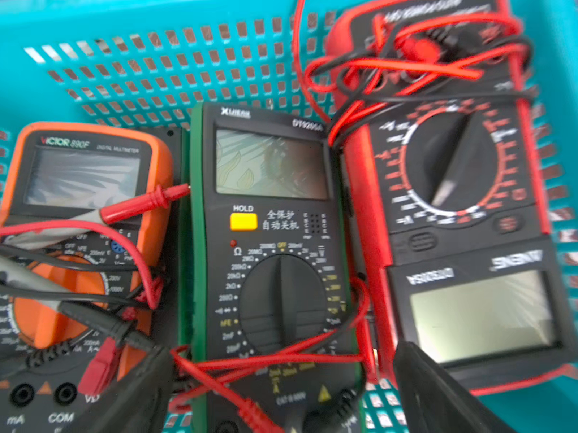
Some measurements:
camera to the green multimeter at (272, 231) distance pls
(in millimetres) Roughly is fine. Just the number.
121
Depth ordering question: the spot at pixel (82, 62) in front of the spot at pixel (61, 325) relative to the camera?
no
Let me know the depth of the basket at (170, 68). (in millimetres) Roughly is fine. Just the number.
161
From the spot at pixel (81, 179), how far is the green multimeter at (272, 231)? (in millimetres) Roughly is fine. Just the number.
113
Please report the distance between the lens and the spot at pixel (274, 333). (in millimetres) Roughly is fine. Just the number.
113
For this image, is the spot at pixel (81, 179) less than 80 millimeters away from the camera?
no
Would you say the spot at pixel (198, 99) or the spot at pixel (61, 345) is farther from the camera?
spot at pixel (198, 99)
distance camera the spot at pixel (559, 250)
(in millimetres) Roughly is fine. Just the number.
127
